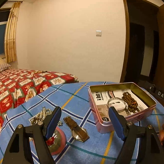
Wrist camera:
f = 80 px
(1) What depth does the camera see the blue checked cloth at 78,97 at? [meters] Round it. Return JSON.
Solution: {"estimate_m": 0.26}
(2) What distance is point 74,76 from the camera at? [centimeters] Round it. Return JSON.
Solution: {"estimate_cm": 59}
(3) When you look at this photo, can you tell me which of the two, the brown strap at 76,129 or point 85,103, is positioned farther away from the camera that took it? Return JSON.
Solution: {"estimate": "point 85,103"}
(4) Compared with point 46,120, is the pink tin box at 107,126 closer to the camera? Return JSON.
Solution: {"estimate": false}
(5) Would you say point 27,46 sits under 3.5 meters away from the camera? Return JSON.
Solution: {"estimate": true}
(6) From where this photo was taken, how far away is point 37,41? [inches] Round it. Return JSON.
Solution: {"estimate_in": 57}
